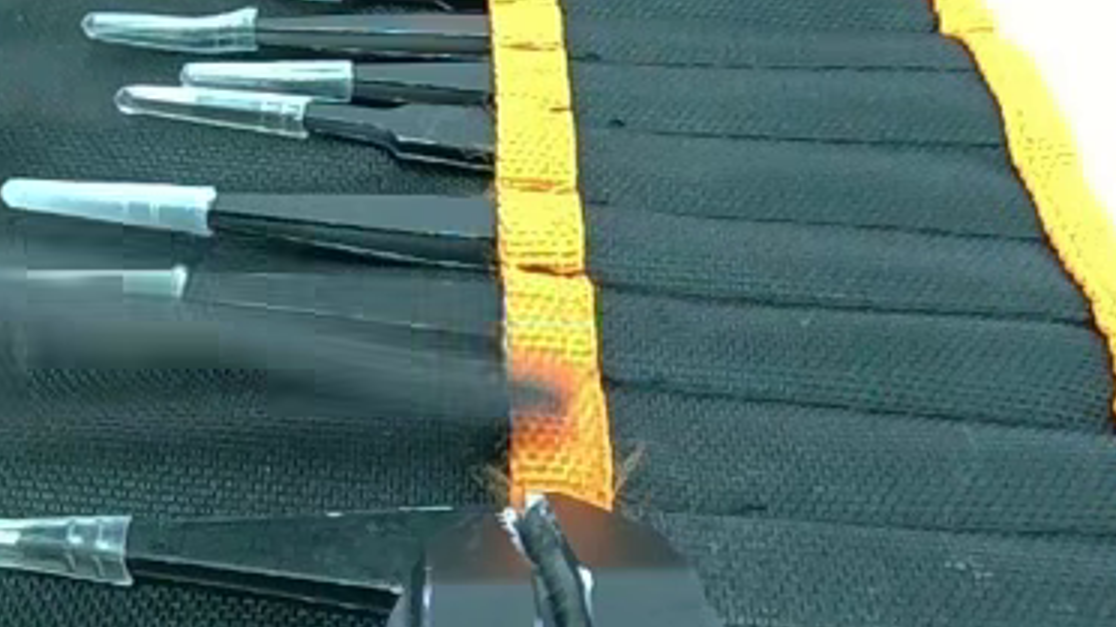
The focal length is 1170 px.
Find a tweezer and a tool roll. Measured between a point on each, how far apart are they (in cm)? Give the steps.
Tweezer: at (454, 136), depth ≈ 16.5 cm
Tool roll: at (853, 352), depth ≈ 13.7 cm
Difference in the image plane ≈ 5.7 cm
Depth difference = 16.5 - 13.7 = 2.8 cm
Straight-line distance = sqrt(difference in the image plane^2 + depth difference^2) = sqrt(5.7^2 + 2.8^2) = 6.4 cm
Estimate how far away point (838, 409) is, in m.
0.133
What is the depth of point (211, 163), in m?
0.166
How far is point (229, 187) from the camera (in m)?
0.162
